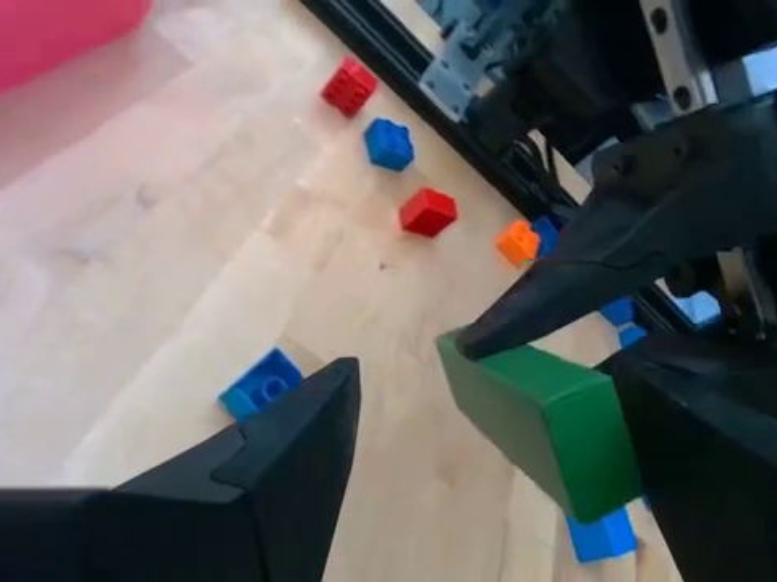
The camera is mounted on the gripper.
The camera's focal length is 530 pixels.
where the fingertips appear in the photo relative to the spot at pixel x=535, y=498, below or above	above
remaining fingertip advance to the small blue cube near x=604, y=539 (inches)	7.2
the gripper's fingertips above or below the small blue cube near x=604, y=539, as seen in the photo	above
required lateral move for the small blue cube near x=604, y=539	right
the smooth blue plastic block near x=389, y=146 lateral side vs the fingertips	left
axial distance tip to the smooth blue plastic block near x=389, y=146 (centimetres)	32.6
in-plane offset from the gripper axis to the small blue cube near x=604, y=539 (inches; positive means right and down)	(4.2, 8.8)
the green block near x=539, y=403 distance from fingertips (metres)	0.019
